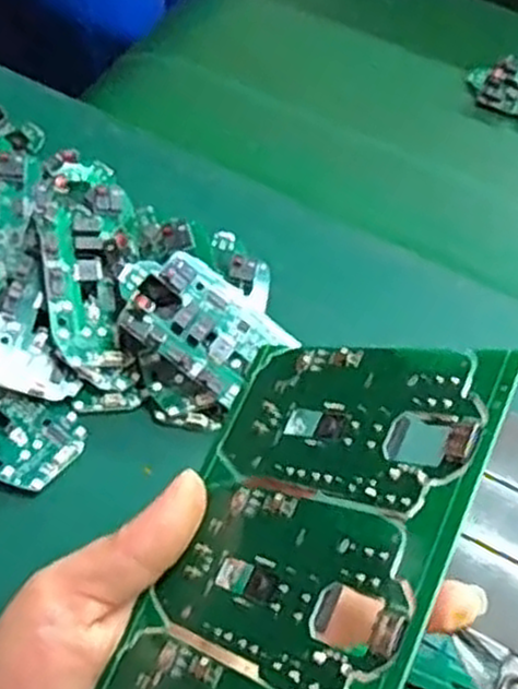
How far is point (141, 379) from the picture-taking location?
1.297 ft

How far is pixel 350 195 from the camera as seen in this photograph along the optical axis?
0.47m

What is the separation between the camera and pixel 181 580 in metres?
0.25

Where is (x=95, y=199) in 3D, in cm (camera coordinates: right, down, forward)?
(-7.7, -6.8, 40.8)

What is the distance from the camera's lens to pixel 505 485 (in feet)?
1.18

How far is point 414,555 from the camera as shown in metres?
0.20

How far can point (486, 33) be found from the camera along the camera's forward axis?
54.6 centimetres

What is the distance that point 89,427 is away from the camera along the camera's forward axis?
39.0cm

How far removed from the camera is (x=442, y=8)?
560 millimetres

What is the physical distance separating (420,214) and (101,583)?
29.3cm

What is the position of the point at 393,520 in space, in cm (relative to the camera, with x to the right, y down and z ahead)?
(3.3, 4.3, 20.6)

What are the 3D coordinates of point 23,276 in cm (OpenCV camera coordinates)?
(-10.8, -3.1, 40.0)

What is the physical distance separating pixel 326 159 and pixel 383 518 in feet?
1.05

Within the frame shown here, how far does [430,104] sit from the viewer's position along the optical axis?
0.51 m

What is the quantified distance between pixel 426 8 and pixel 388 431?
420mm

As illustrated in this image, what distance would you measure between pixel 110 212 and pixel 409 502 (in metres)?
0.25
